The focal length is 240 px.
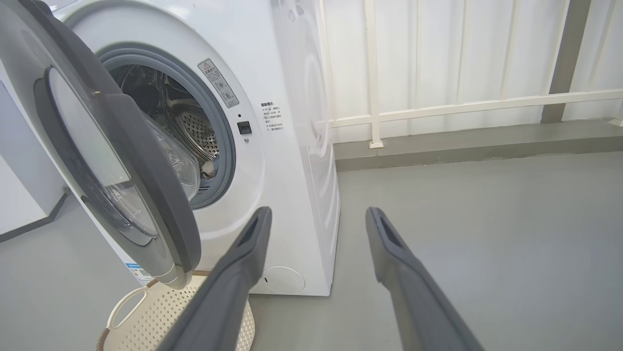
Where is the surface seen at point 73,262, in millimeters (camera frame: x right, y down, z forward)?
(-912, 344, 857)

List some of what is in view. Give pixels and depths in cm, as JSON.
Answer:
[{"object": "white railing", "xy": [437, 107], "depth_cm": 91.6}, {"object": "machine", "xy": [292, 146], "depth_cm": 38.3}, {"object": "basket", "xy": [146, 317], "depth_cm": 52.4}]

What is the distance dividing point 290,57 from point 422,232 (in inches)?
23.02

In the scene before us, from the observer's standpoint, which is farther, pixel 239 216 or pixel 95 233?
pixel 95 233

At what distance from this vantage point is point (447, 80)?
0.899 meters

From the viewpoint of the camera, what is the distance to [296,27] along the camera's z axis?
0.401 metres

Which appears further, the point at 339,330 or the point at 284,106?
the point at 339,330

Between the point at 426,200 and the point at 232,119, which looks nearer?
the point at 232,119

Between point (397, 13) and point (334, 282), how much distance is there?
873mm

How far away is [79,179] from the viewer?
466 millimetres

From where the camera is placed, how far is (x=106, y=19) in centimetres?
32.8

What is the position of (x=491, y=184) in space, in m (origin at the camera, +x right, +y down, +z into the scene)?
(0.622, 0.042, 0.817)

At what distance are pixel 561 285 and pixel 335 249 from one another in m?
0.489

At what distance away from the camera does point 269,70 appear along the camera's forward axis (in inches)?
13.22

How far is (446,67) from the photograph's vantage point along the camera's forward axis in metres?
0.876

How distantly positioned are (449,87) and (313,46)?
25.89 inches

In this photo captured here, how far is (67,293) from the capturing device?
0.724m

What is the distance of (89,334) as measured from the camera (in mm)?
578
